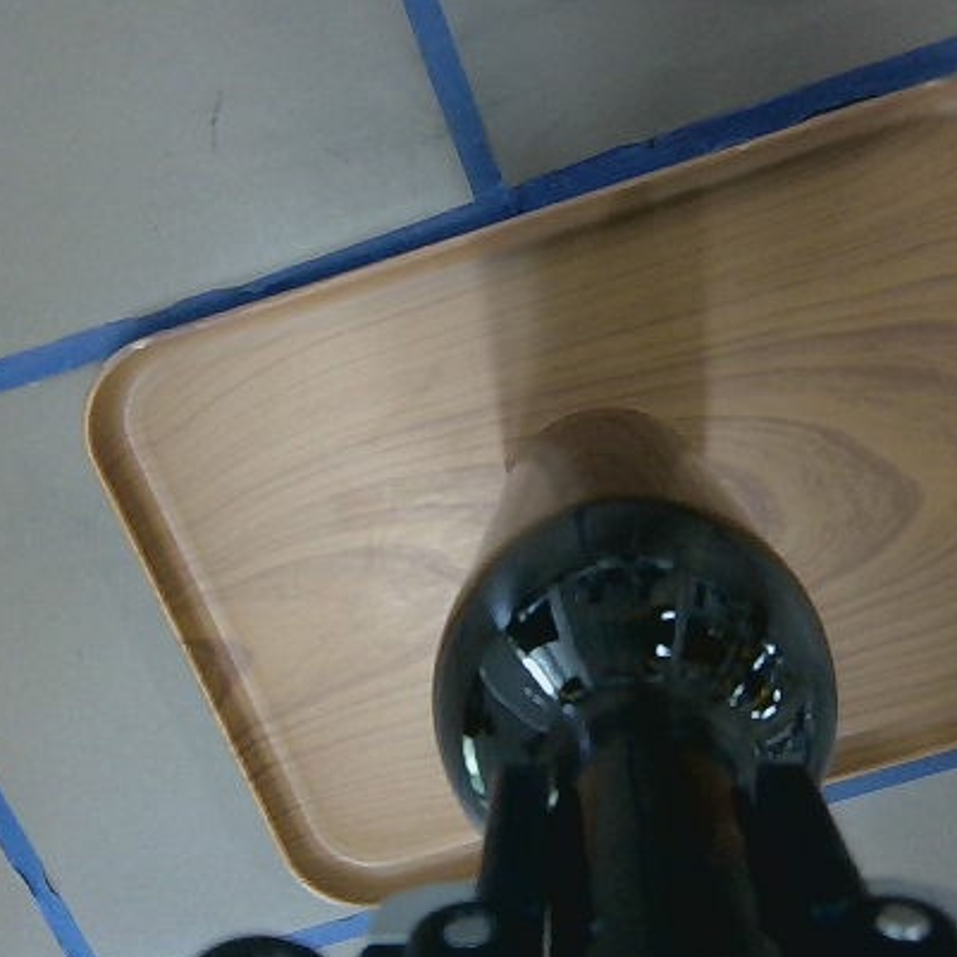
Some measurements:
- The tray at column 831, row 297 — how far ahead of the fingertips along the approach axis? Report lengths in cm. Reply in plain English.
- That'd be 19.8 cm.
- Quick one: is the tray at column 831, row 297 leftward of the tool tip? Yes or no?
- No
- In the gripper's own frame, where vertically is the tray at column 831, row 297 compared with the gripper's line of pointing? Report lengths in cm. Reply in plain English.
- The tray at column 831, row 297 is 8.0 cm up.
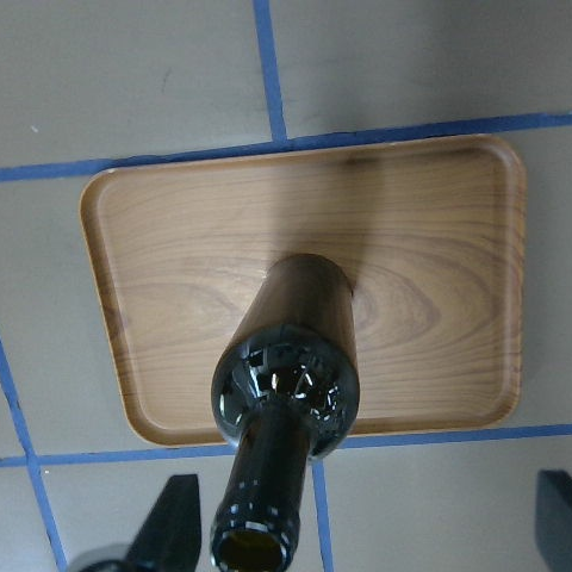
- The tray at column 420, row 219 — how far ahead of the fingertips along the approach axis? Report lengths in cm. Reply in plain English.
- That'd be 23.9 cm.
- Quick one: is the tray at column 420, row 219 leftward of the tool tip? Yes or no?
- No
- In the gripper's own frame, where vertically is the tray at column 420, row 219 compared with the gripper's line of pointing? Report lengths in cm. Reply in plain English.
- The tray at column 420, row 219 is 7.9 cm up.
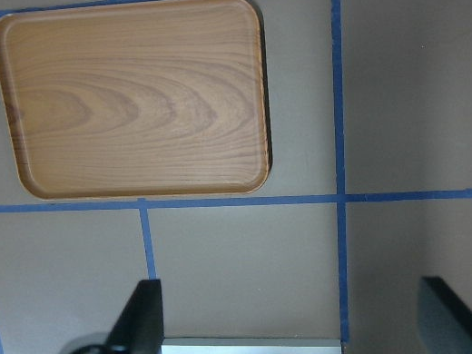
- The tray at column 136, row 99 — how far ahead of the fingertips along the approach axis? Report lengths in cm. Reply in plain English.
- That'd be 33.1 cm.
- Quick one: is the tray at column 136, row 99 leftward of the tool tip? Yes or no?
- Yes
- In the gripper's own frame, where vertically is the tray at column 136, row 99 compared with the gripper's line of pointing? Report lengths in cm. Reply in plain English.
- The tray at column 136, row 99 is 6.4 cm up.
